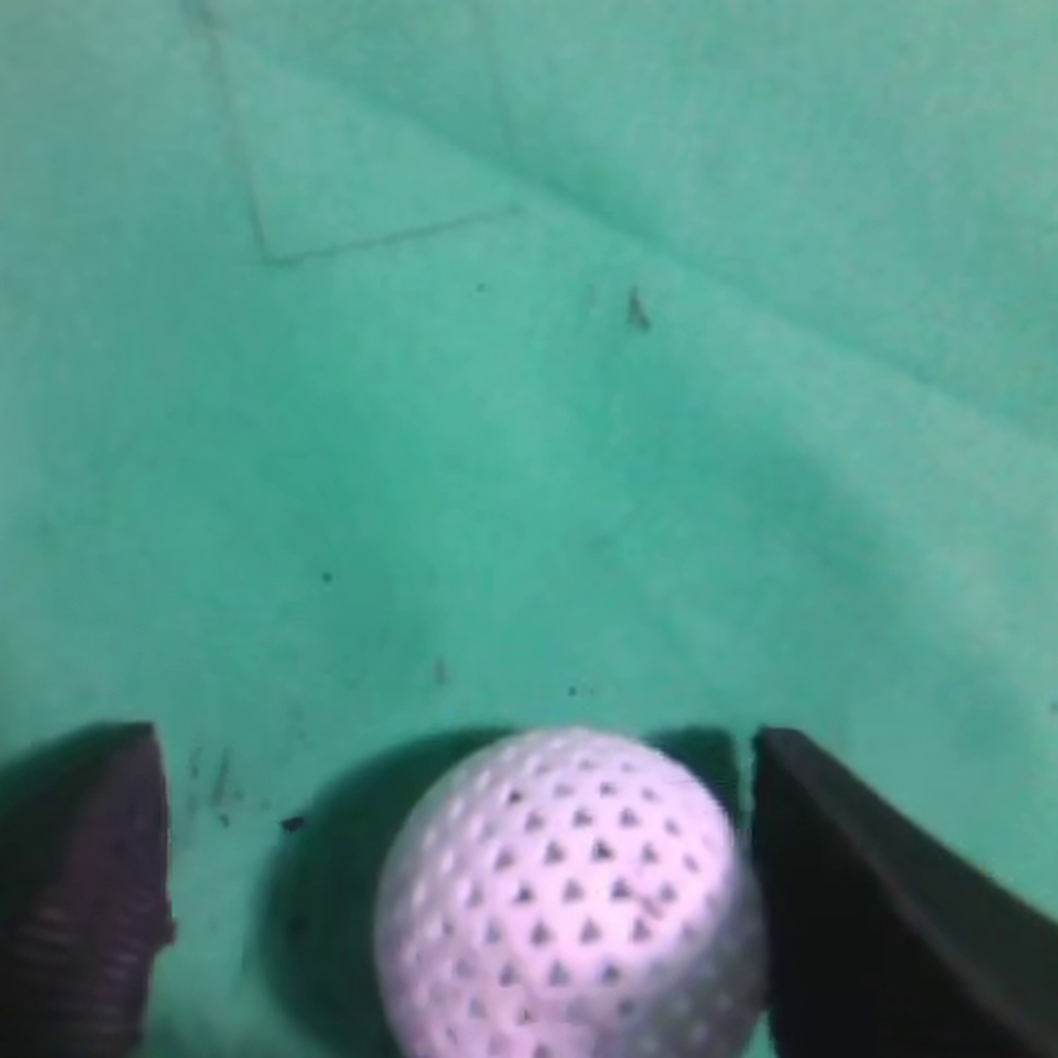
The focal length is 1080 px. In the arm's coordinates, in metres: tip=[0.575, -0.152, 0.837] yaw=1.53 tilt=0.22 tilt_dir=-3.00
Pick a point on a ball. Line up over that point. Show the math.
Ball: at (569, 900)
Going straight down, the gripper lands at: (449, 688)
Gap right in the picture: about 0.011 m
Gap up in the picture: about -0.008 m
Picture right, in the arm's axes = (cos(yaw), sin(yaw)) = (cos(1.53), sin(1.53)) = (0.041, 0.999)
Picture up, in the arm's axes = (-sin(yaw), cos(yaw)) = (-0.999, 0.041)
Move = gap right * picture right + gap up * picture up = 0.011 * (0.041, 0.999) + (-0.008) * (-0.999, 0.041) = (0.008, 0.011) m
New position = tip + move = (0.575, -0.152) + (0.008, 0.011) = (0.583, -0.141) m
Length of the move = sqrt(0.008^2 + 0.011^2) = 0.014 m
Lined up already (within 0.02 m)? 0.014 < 0.02, so yes
